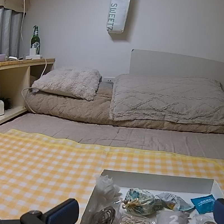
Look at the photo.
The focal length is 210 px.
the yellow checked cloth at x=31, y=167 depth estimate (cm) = 65
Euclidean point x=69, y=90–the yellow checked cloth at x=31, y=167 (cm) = 62
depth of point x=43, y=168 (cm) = 65
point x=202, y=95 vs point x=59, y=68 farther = point x=59, y=68
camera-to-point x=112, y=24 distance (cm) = 130
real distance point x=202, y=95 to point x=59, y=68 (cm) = 91
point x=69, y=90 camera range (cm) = 119
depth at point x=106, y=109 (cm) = 114
